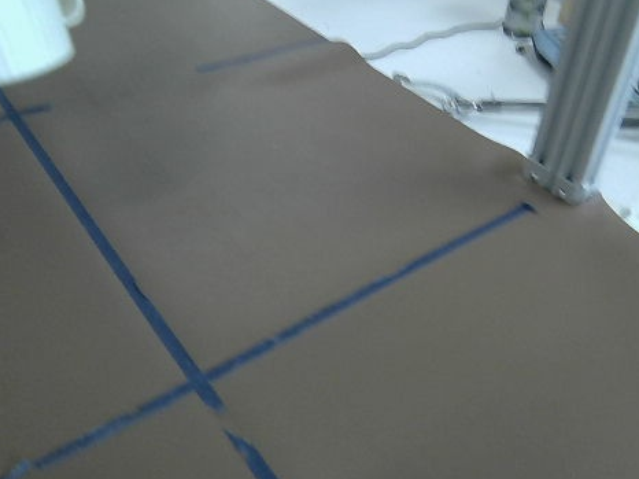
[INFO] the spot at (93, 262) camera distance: 0.512 m
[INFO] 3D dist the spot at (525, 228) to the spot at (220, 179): 0.287 m
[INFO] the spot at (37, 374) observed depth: 0.430 m
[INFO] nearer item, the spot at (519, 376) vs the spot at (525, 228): the spot at (519, 376)
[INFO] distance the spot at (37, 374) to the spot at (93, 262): 0.108 m
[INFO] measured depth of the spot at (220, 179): 0.604 m
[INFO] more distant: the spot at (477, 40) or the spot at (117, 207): the spot at (477, 40)
